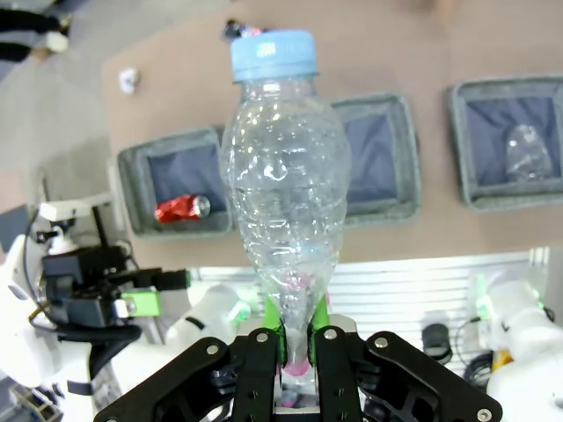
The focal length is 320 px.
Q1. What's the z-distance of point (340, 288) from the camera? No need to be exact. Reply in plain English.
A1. I'd estimate 83 centimetres.

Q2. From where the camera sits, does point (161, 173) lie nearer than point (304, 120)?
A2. no

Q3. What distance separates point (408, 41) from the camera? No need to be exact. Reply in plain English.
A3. 51 centimetres from the camera.

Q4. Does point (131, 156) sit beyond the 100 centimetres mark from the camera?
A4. no

